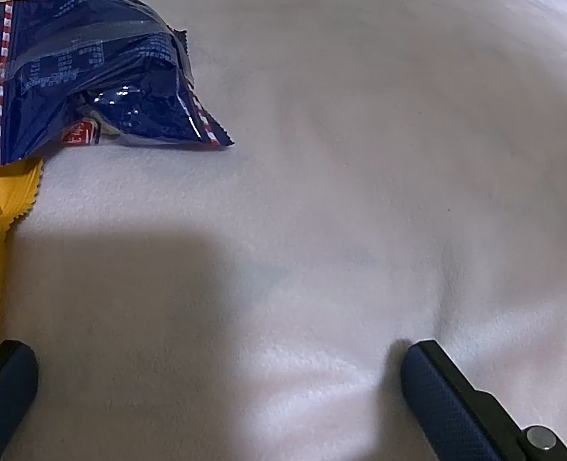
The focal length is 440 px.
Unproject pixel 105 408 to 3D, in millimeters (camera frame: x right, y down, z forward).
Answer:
(-37, 39, 83)

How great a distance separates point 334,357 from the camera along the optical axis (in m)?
0.097

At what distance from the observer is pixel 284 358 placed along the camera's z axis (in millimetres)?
95

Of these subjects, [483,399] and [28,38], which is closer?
[483,399]

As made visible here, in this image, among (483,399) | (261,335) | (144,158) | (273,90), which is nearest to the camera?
(483,399)

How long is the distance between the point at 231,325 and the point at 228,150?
5.5 cm

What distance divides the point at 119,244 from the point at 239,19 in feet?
0.387

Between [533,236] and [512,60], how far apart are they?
113mm

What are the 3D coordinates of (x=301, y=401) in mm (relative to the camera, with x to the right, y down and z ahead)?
(5, 37, 90)

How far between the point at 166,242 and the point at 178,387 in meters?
0.037

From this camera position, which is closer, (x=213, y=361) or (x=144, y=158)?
(x=213, y=361)

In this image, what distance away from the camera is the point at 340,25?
0.178 metres

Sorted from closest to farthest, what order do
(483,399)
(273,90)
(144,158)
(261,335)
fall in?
1. (483,399)
2. (261,335)
3. (144,158)
4. (273,90)

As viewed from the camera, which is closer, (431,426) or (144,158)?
(431,426)

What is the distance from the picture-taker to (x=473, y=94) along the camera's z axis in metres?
0.163

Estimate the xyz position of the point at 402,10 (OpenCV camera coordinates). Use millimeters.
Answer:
(65, -110, 198)

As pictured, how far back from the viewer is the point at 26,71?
0.340 ft

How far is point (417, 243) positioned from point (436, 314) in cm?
2.1

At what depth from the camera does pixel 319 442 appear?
0.086 m

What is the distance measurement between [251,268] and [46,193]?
6.2 centimetres

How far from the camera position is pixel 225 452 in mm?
82

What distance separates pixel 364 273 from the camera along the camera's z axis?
11.0cm

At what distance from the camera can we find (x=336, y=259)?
4.39 inches
